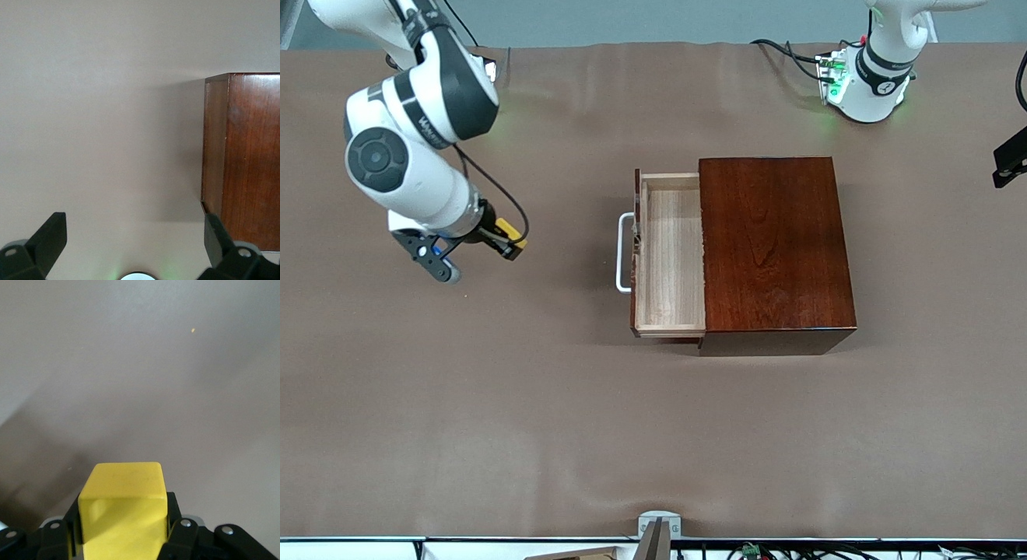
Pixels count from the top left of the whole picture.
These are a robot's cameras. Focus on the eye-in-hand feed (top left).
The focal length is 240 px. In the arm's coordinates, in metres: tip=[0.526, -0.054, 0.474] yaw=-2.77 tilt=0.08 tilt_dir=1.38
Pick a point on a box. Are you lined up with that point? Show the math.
Box: at (276, 161)
Where the gripper would land: (154, 132)
Error right in the picture ≈ 0.226 m
Error up in the picture ≈ -0.030 m
Picture right, in the arm's axes = (cos(yaw), sin(yaw)) = (cos(-2.77), sin(-2.77)) = (-0.932, -0.363)
Picture up, in the arm's axes = (-sin(yaw), cos(yaw)) = (0.363, -0.932)
Move = error right × picture right + error up × picture up = 0.226 × (-0.932, -0.363) + (-0.030) × (0.363, -0.932) = (-0.222, -0.054) m
Goal = tip + move = (0.526, -0.054) + (-0.222, -0.054) = (0.304, -0.108) m
Distance to move = √((-0.222)² + (-0.054)²) = 0.228 m
Lined up (within 0.02 m)? 0.228 ≥ 0.02, so no
